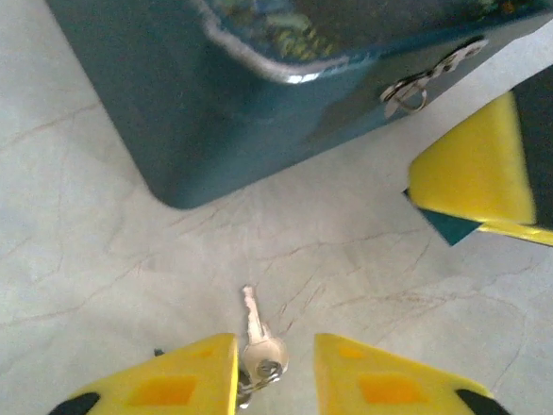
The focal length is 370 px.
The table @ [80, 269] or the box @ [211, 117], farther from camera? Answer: The table.
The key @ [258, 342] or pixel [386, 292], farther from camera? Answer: Pixel [386, 292].
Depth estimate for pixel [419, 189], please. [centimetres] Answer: About 12.2 centimetres.
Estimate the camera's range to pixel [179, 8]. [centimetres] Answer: About 6.3 centimetres.
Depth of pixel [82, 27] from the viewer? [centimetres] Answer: About 10.8 centimetres.
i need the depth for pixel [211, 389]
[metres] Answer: About 0.066 metres.
